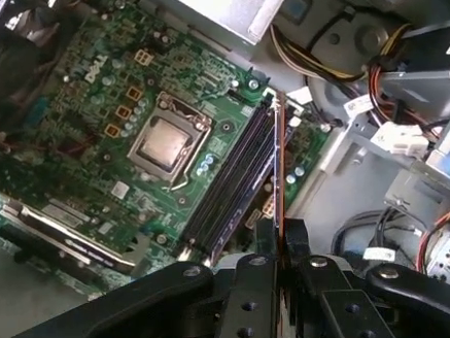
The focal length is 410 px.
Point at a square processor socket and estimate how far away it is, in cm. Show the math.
Pixel: (171, 136)
Endpoints: (150, 173), (188, 106)
Apparent size = √((188 − 150)² + (173 − 106)²) = 77 px
Physical size ≈ 6.6 cm
Distance = focal length × physical size / apparent size = 410 × 6.6 / 77 = 35.1 cm
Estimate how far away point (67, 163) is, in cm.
35.2
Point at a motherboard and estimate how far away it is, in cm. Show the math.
Pixel: (146, 125)
Endpoints: (53, 242), (229, 62)
Apparent size = √((229 − 53)² + (242 − 62)²) = 252 px
Physical size ≈ 19.1 cm
Distance = focal length × physical size / apparent size = 410 × 19.1 / 252 = 31.1 cm
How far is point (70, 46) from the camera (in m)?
0.346
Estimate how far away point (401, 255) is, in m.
0.376
